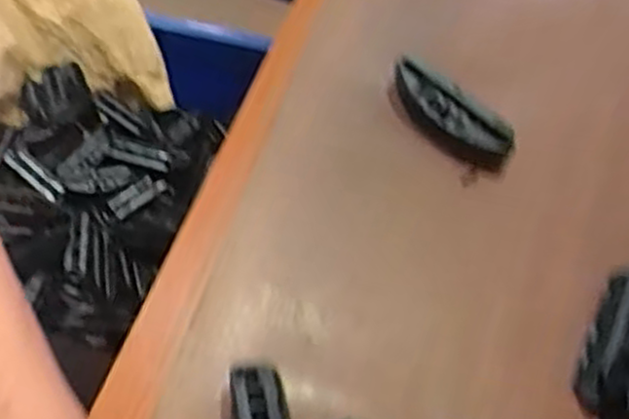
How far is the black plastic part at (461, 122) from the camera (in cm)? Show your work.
Edges: (393, 71), (510, 156)
True size ≈ 7.3 cm
Size in the image = sqrt((510 - 393)^2 + (156 - 71)^2) = 145 px
Focal length ≈ 760 px
Depth = focal length * true size / size in the image = 760 * 7.3 / 145 = 38.3 cm
